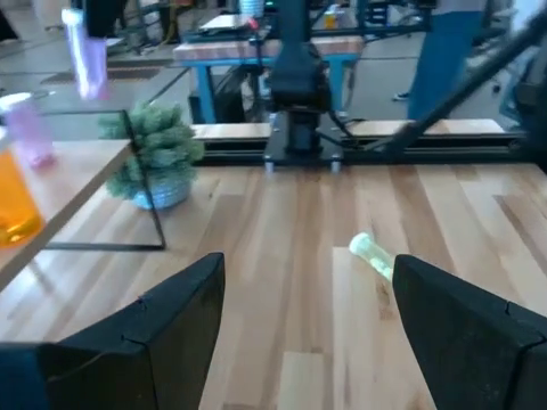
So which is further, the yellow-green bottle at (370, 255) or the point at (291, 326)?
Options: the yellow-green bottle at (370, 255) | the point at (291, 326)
the yellow-green bottle at (370, 255)
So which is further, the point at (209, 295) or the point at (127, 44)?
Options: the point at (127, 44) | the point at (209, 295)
the point at (127, 44)
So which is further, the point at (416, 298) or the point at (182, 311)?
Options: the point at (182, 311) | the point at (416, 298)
the point at (416, 298)
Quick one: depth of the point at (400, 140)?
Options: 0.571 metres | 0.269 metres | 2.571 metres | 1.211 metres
0.571 metres
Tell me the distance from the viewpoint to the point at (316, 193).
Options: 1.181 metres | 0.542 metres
0.542 metres
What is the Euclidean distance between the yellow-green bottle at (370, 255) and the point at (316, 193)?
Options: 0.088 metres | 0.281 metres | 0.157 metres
0.157 metres
